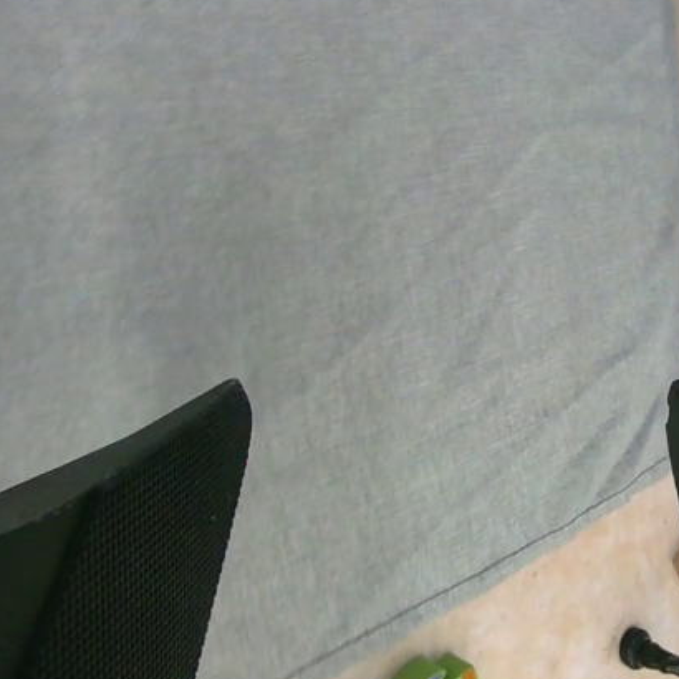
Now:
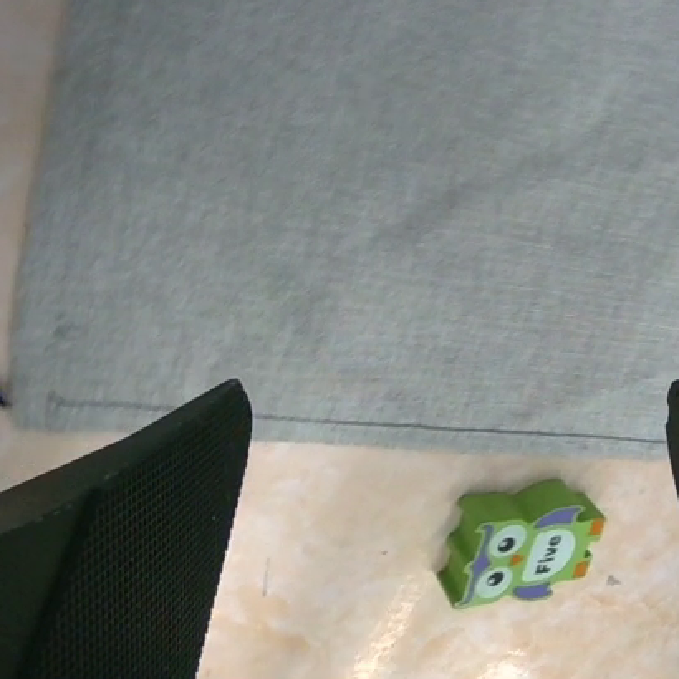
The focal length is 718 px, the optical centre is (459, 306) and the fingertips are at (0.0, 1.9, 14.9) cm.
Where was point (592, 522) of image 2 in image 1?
[461, 678]
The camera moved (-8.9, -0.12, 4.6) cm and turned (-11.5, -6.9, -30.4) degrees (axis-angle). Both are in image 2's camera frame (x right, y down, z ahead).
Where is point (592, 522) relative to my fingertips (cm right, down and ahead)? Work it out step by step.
Match in image 1: (461, 678)
Lens distortion: small
Without the rotation = (461, 678) rotated by (11.5, 6.9, 30.4) degrees = (402, 491)
Shift in x = 402 - 592 = -190 px
Pixels from centre = 402 - 459 = -57 px
Depth = (focal length * move right - pixels from centre * move ahead) / shift = (718 * (-8.9) - (-57) * 4.6) / (-190) = (-6390.2 - (-262.2)) / (-190) = -6128 / (-190) = 32.3 cm
Right of the camera = (x - centre x) * depth / focal length = (592 - 459) * 32.3 / 718 = 6.0 cm
Down from the camera = (y - centre y) * depth / focal length = (522 - 306) * 32.3 / 718 = 9.7 cm
Offset = (right, down, depth) - fingertips = (6.0, 9.7, 32.3) - (0.0, 1.9, 14.9) = (6.0, 7.8, 17.4) cm
Between the fingers? no
